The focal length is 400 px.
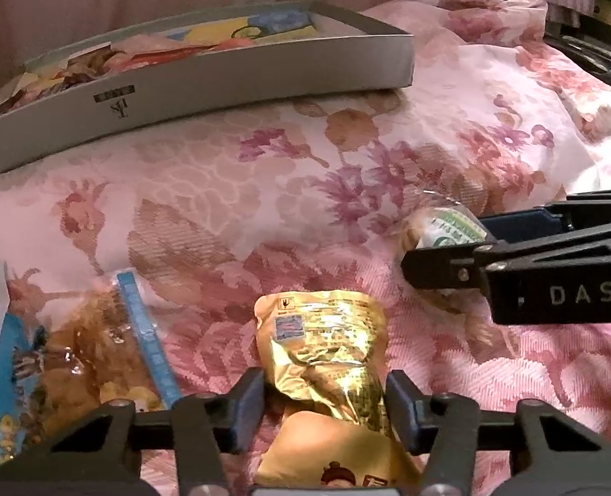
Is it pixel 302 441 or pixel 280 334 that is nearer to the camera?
pixel 302 441

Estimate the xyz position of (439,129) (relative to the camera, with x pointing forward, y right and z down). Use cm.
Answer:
(23.9, 8.5, -7.8)

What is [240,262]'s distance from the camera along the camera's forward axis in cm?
18.4

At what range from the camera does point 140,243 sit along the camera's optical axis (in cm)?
17.1

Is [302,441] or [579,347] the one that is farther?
[579,347]

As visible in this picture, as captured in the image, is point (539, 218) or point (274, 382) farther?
point (539, 218)

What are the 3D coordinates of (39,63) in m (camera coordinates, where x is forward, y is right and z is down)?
(0.347, -0.308, -0.221)

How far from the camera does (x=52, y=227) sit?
0.166 metres

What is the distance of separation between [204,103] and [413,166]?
12.5 centimetres

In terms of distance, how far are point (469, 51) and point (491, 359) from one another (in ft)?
0.964

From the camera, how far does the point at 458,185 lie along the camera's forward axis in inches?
8.94

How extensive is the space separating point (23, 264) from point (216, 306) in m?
0.100

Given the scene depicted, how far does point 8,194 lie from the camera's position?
0.585 feet

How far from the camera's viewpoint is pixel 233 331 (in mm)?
169

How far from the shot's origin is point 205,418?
0.281 ft

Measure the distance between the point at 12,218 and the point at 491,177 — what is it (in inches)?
11.17

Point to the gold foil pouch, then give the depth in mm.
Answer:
[322,341], 142 mm

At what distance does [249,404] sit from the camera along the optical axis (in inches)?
4.35
